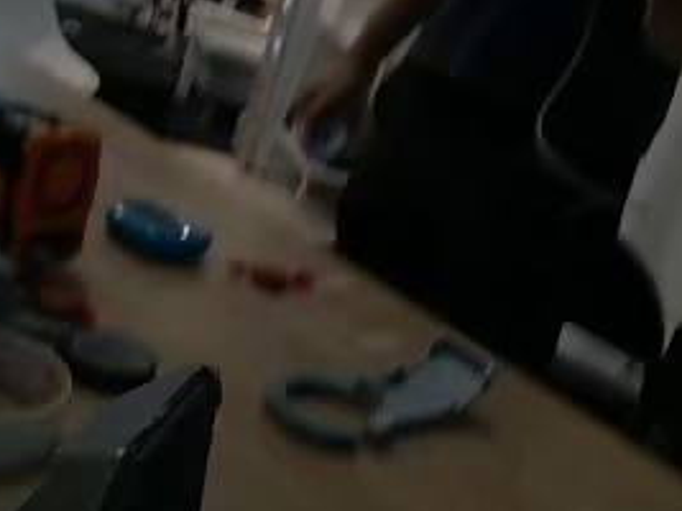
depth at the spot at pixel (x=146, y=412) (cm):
9.6
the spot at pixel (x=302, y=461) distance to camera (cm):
47.2
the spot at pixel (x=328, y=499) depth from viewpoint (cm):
44.7
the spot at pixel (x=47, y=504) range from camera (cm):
8.2
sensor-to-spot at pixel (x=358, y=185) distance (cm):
101.2
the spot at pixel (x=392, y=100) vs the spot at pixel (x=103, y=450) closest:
spot at pixel (x=103, y=450)
